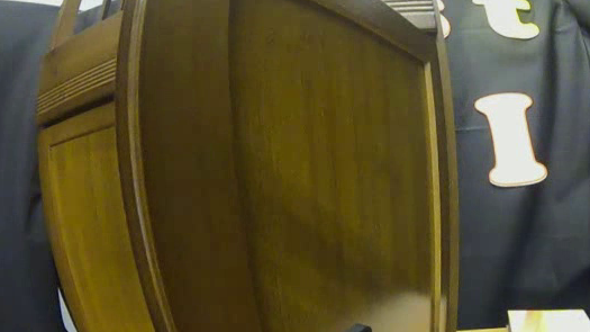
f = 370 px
**How far is point 85,240 beyond point 259,107 as seen from the camera?**
29.4 cm

**Is it point 76,196 or point 423,68 that's farther from the camera?**
point 76,196

**Which sits closer to the camera, point 480,37 or point 552,214, in this frame?**
point 552,214

**What's the depth of point 465,120 in this frame?**
100.8 cm

